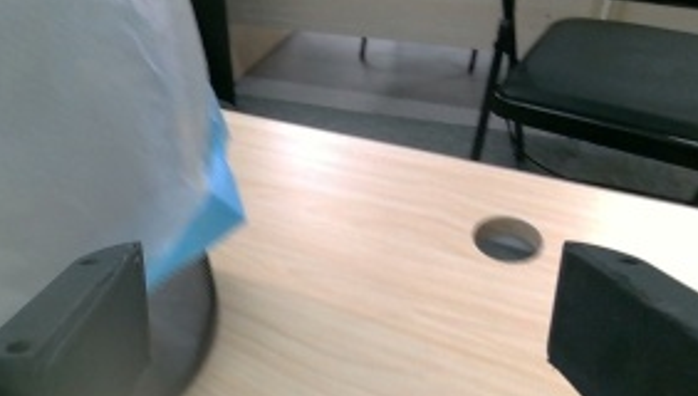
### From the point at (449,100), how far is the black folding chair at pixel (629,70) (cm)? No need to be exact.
Approx. 84 cm

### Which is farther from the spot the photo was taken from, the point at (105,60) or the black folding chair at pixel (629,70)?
The black folding chair at pixel (629,70)

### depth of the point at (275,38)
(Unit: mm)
Approx. 2313 mm

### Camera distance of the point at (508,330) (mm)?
Approx. 355 mm

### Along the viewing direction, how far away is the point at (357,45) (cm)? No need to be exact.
Approx. 227 cm

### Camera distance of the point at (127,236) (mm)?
Approx. 202 mm

